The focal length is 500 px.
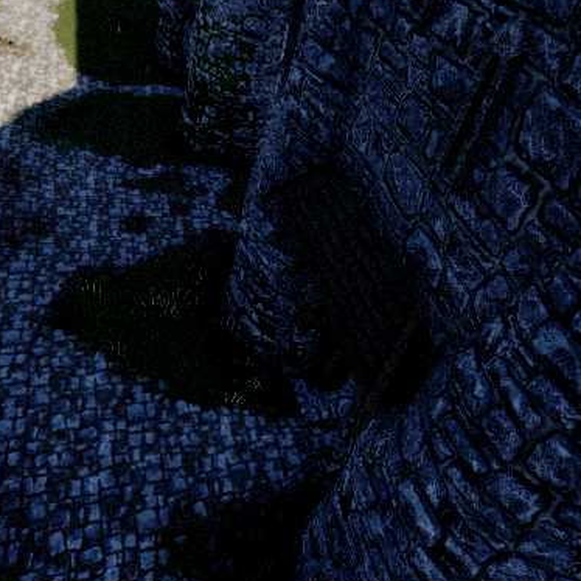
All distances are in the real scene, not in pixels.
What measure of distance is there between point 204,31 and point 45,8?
50.8 ft

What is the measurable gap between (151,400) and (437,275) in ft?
27.9

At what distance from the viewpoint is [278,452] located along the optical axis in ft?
40.8

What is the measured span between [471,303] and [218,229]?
1321cm

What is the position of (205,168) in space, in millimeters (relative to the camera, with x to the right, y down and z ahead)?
(-3441, -5089, 21473)

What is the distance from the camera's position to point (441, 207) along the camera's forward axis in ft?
23.6

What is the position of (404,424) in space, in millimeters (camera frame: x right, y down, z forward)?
(1745, 2032, 7297)

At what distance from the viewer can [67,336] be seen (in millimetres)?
13875

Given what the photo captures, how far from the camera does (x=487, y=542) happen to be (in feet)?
19.2

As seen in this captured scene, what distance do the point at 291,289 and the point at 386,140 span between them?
5393 mm

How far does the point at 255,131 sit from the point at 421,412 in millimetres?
17677

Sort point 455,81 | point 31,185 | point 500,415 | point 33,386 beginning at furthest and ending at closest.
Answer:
point 31,185
point 33,386
point 455,81
point 500,415

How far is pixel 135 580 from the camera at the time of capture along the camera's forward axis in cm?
986

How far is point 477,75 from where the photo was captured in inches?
244

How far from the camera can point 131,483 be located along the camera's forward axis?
11205 mm

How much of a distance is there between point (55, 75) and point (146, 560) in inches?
871

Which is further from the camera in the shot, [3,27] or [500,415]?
[3,27]

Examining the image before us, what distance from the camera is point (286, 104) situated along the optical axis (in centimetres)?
1126

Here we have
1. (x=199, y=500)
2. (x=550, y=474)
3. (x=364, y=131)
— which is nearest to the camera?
(x=550, y=474)

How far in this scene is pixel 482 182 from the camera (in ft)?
20.8

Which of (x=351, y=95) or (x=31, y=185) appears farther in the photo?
(x=31, y=185)

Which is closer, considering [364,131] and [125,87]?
[364,131]

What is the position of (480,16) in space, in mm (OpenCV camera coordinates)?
(2447, -3479, 6238)
